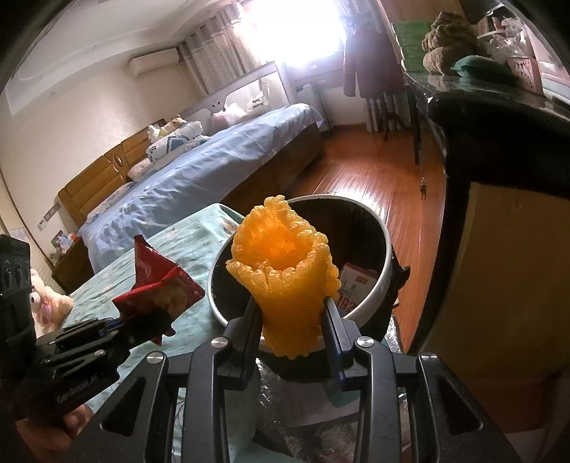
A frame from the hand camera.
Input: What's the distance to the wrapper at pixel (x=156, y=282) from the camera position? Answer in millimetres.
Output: Maybe 133 mm.
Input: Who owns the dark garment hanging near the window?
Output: The photo can't tell who owns the garment.
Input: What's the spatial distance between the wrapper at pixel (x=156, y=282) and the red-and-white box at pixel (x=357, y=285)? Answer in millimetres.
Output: Somewhere around 196 mm.
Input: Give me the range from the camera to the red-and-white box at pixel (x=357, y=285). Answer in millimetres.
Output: It's roughly 232 mm from the lens.
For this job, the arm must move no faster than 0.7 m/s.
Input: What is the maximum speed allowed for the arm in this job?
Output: The maximum speed allowed is 0.7 m/s.
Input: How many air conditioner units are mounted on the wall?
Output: There is one air conditioner unit on the wall.
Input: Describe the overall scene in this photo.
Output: A gripper is at work in a bedroom with a reddish-brown floor, with a crumpled orange item in front of a round, dark container. A bed with a wooden headboard and blue bedding is behind it, and bright light comes through a window. A dark-topped counter with assorted items stands on the right.
